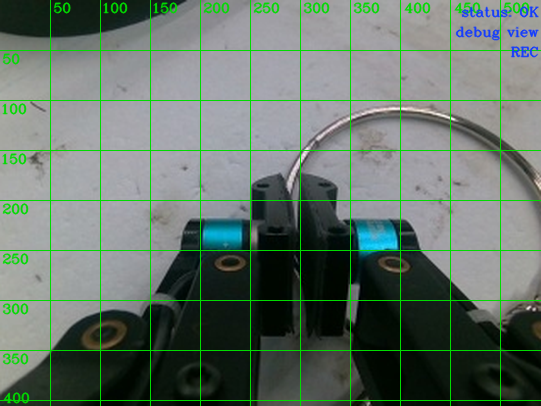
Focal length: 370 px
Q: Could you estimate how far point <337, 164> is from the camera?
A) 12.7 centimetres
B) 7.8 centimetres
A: A
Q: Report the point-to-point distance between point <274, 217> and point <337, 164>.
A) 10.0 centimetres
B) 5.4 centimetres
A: B
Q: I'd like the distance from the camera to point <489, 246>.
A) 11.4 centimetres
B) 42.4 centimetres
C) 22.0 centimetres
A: A
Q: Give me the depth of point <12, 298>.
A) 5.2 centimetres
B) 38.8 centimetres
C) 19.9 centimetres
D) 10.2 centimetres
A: D
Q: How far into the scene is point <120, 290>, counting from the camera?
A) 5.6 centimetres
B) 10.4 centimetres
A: B
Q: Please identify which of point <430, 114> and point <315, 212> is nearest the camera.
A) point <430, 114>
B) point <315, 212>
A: B
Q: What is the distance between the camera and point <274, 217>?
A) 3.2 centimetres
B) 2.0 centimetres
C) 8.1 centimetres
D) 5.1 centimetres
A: C
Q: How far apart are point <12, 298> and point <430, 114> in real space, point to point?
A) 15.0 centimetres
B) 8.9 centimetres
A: A
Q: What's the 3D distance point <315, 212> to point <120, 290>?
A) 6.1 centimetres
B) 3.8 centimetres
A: A
